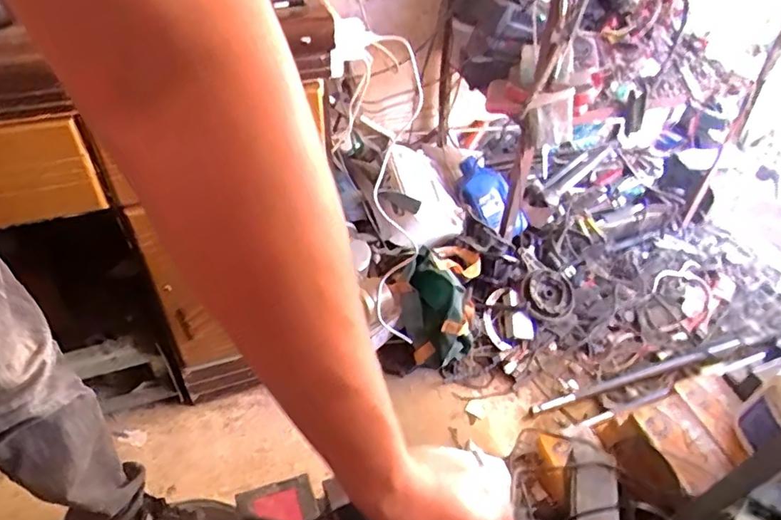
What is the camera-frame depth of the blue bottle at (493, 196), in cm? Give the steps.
Edge pixels: (459, 164), (524, 230)
True size across the line of sight ≈ 21.7 cm
Size in the image = √((524 - 459)² + (230 - 164)²) = 93 px
Focal length ≈ 550 px
Distance from the camera = focal length × true size / size in the image = 550 × 21.7 / 93 = 128.3 cm
